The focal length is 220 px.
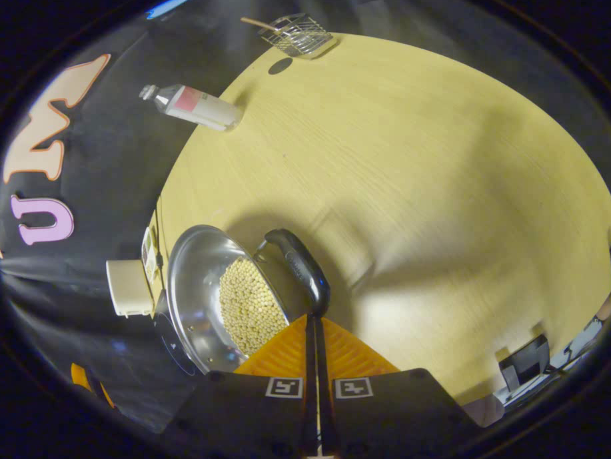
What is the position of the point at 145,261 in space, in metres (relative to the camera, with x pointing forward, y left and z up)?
(0.578, 0.552, -0.123)

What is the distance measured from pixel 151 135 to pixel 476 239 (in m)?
0.62

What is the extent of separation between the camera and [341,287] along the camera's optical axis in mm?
202

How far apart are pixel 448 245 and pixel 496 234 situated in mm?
46

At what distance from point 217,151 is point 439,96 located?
0.37 meters

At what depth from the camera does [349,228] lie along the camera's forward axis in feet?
0.66

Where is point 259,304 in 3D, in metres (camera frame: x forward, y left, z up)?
(0.259, 0.061, -0.110)

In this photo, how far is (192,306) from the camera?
281 millimetres

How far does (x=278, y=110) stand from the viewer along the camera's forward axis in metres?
0.27

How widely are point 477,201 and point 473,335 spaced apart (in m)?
0.13

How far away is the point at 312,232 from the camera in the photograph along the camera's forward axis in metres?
0.23

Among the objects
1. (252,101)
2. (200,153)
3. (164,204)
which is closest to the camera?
(252,101)

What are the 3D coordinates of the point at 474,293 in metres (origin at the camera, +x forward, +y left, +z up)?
(0.129, -0.139, -0.060)

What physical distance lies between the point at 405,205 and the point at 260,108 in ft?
0.95

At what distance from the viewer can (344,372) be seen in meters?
0.07

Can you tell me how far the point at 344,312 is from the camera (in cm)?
19.8

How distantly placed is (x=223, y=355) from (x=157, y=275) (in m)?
0.43

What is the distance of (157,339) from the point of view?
0.67 m

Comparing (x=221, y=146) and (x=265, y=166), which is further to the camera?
(x=221, y=146)

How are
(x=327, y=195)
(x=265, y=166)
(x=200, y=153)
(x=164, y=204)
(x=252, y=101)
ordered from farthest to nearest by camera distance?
(x=164, y=204)
(x=200, y=153)
(x=252, y=101)
(x=265, y=166)
(x=327, y=195)

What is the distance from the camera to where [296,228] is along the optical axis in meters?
0.24

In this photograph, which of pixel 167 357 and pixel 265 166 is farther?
pixel 167 357

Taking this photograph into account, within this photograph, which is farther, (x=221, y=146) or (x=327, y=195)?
(x=221, y=146)
